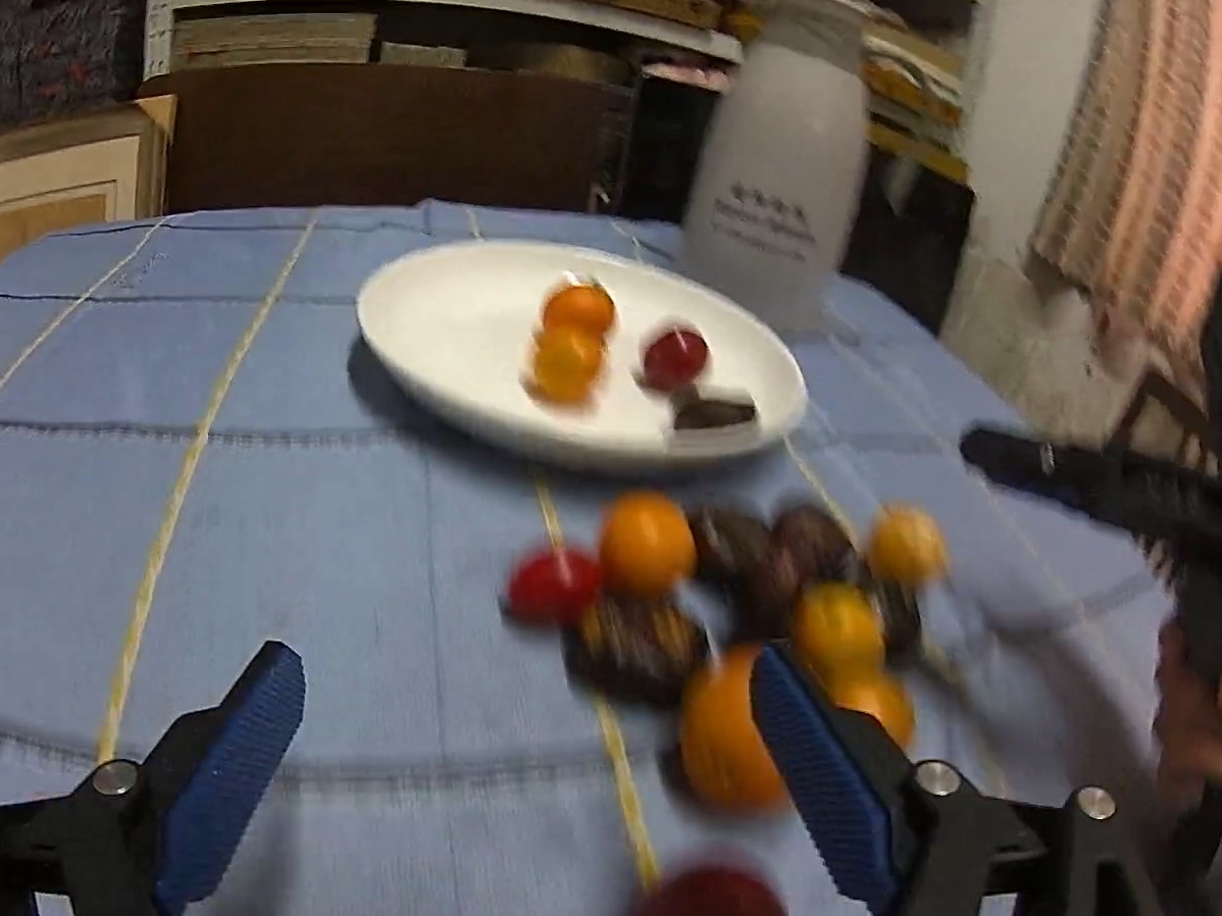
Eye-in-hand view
Prompt: Looking at the gripper camera image, is the small red tomato at (554, 583) narrower than 0.05 m?
A. Yes B. No
Response: A

Prompt: how far and which way, in camera directions (left/right, up/down, forward/back), is the small red tomato at (554, 583) from the white plate at (446, 316)?
A. left by 0.059 m, up by 0.137 m, back by 0.178 m B. right by 0.059 m, up by 0.137 m, back by 0.178 m C. right by 0.059 m, down by 0.137 m, back by 0.178 m D. left by 0.059 m, down by 0.137 m, back by 0.178 m
Response: C

Prompt: Which way does the large orange at (729, 767) have to go in the picture to reach the smaller orange fruit at (645, 546)? Up or down?
A. up B. down
Response: A

Prompt: In terms of distance from the camera, is the large orange at (729, 767) closer or farther than the white plate at (446, 316)?
A. closer B. farther
Response: A

Prompt: With respect to the smaller orange fruit at (645, 546), is the white plate at (446, 316) on the right or the left as seen in the photo?
A. right B. left
Response: B

